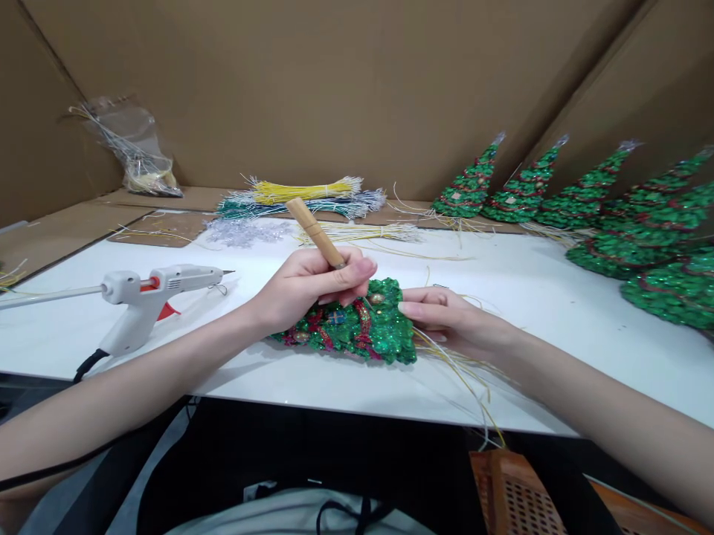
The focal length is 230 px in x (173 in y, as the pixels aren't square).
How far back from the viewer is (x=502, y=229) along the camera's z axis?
1.736 ft

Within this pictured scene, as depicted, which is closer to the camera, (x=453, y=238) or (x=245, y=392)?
(x=245, y=392)

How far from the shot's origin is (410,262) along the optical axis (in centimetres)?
39.7

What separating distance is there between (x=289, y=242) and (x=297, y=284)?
0.906 ft

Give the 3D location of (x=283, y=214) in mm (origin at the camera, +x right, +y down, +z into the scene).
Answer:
(-164, -155, 494)

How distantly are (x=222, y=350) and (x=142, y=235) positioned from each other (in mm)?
374

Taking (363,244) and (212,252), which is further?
(363,244)

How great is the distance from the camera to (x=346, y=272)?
16.3cm

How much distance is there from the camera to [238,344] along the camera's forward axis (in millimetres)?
160

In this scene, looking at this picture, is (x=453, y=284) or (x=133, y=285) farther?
(x=453, y=284)

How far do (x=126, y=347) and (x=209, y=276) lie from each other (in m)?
0.117

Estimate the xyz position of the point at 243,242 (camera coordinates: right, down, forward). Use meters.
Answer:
(-0.199, -0.060, 0.381)

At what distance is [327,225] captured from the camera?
444mm

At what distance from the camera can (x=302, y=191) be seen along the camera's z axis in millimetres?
496

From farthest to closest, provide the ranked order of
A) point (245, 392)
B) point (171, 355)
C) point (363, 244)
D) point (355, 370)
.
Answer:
point (363, 244) > point (355, 370) > point (245, 392) > point (171, 355)

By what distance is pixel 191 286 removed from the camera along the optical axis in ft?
0.731

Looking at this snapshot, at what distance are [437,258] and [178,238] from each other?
448mm

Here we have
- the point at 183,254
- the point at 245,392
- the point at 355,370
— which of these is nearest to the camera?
the point at 245,392

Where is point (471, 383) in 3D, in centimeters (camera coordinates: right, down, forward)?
(10.4, 14.3, 23.7)

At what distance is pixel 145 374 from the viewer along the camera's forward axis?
0.139 metres

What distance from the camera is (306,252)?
17.0 cm

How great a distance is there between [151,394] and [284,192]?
48.1cm

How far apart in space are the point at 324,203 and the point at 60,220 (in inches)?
20.70
